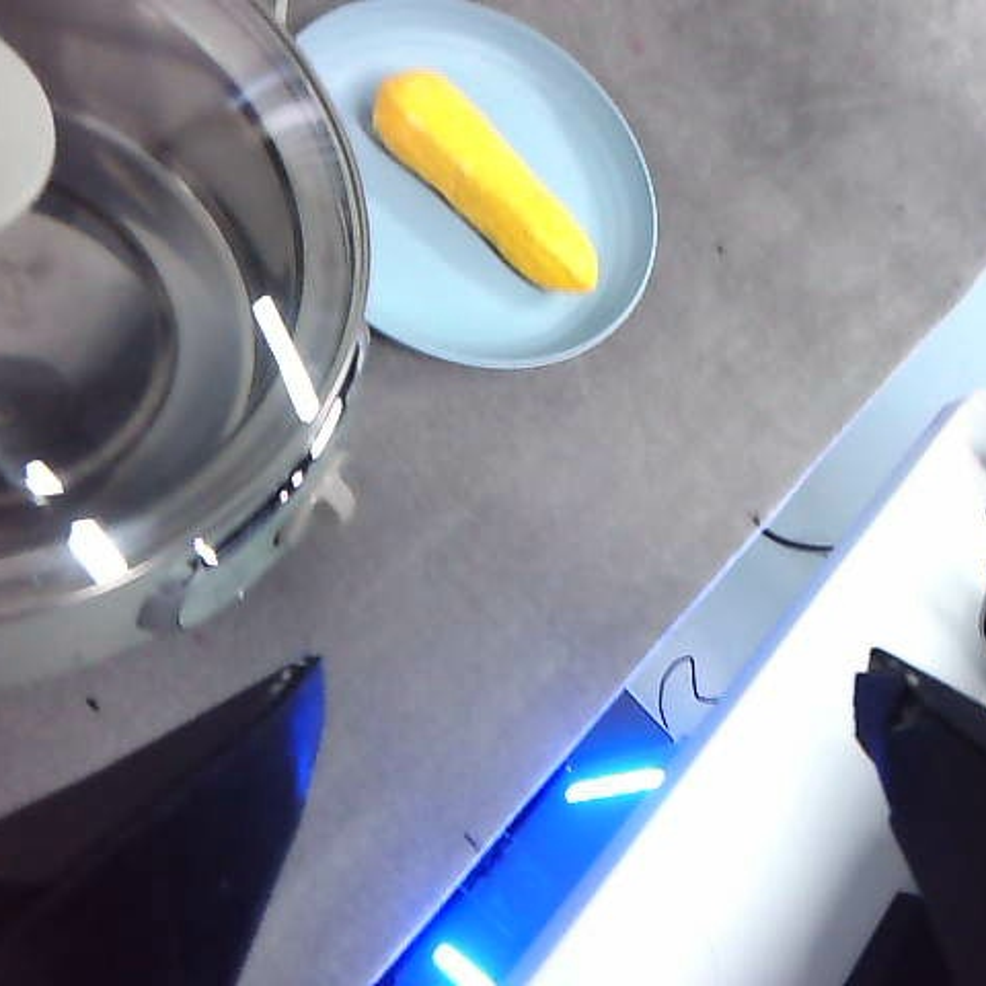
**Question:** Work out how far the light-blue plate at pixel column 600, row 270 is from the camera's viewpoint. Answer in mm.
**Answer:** 485 millimeters

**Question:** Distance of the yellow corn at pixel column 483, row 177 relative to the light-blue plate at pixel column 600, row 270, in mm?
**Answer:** 79 millimeters

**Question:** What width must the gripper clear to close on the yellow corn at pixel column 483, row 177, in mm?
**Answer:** 39 millimeters

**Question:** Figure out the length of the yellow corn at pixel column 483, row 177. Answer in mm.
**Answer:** 135 millimeters

